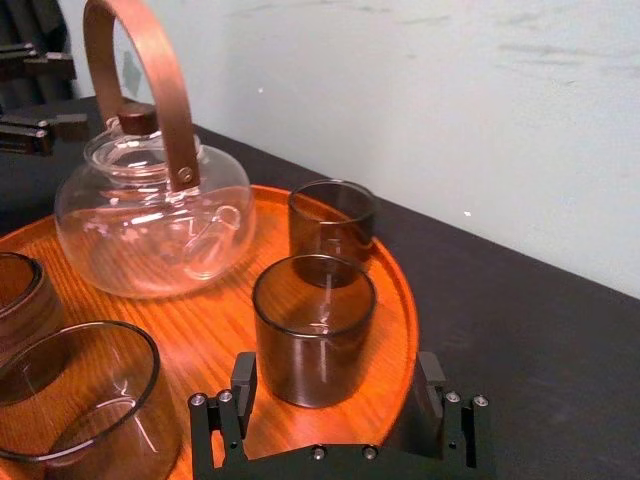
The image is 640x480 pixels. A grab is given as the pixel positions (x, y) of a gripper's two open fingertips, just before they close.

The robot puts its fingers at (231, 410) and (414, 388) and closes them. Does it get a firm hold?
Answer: No

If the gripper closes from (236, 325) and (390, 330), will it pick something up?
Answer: Yes

